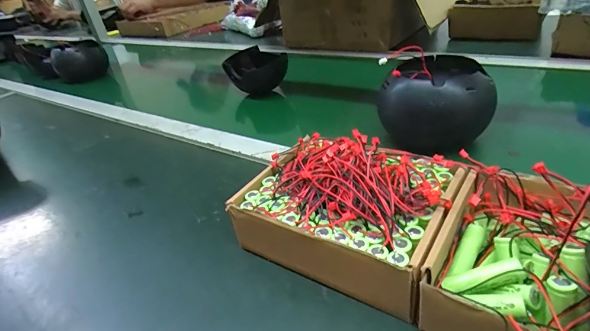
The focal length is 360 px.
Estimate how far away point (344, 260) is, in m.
0.27
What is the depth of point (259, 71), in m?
0.67
